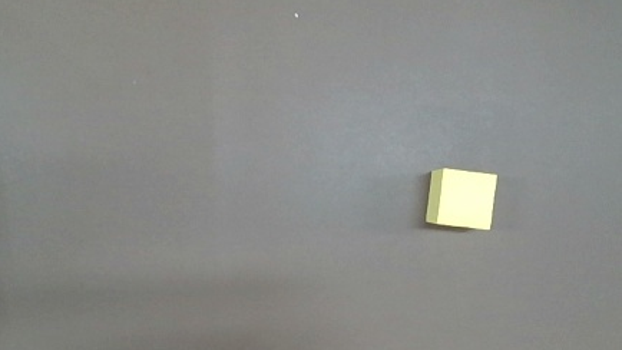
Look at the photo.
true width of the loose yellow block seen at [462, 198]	8 centimeters
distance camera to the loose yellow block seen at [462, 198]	61 centimeters
